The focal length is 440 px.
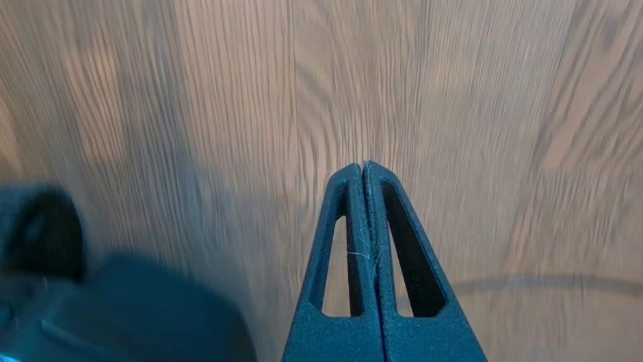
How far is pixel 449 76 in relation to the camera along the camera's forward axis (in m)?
0.43

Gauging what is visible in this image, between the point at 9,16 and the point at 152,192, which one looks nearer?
the point at 9,16

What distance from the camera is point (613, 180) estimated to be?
1.549 ft

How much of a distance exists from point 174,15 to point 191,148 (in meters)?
0.14

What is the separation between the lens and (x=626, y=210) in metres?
0.49

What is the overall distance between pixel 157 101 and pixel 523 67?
0.36 meters

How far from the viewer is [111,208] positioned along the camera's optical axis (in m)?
0.53

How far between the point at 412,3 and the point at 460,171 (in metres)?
0.18

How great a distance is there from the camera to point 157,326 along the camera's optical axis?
42.3 cm

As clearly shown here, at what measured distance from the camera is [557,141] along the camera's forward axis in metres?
0.45

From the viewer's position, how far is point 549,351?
61.0 centimetres

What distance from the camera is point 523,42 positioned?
0.41m

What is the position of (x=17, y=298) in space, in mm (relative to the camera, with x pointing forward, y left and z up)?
(347, 240, -93)

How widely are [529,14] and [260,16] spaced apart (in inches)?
9.54

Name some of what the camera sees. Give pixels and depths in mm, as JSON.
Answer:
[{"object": "wheel", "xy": [18, 231], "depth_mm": 428}]

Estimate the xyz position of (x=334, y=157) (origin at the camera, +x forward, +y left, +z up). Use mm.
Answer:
(478, -13, 25)

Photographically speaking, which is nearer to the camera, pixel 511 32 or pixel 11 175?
pixel 511 32
